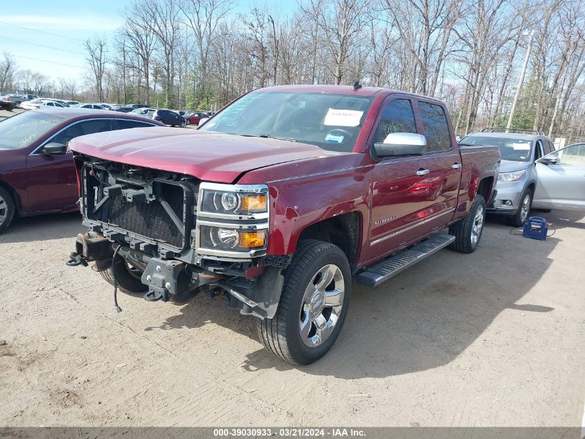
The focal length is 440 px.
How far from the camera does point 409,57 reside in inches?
1028

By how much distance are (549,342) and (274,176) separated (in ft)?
10.2

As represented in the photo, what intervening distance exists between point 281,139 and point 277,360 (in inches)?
72.9

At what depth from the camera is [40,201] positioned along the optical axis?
6003 mm

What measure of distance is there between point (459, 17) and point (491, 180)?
17318 millimetres

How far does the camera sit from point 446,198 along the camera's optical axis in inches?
205

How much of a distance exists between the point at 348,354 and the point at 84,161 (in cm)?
261

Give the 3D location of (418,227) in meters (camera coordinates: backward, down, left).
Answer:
(-4.66, 0.09, -1.35)

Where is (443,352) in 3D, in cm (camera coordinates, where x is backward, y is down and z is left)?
(-366, 112, -127)

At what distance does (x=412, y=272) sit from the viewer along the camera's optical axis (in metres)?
5.59

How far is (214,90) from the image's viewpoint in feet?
174

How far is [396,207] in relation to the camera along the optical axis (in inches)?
159

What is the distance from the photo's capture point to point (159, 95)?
2353 inches

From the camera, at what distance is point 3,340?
131 inches

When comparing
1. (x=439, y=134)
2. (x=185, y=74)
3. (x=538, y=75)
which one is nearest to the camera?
(x=439, y=134)

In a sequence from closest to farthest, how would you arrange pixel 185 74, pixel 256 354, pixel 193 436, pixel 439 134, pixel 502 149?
pixel 193 436
pixel 256 354
pixel 439 134
pixel 502 149
pixel 185 74

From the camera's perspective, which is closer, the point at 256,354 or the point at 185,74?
the point at 256,354

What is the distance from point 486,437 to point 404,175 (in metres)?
2.24

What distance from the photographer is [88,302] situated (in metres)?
4.06

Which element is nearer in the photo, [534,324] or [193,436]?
[193,436]

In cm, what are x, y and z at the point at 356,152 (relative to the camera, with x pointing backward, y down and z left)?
(-354, -55, -52)

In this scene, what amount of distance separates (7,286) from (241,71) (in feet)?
128
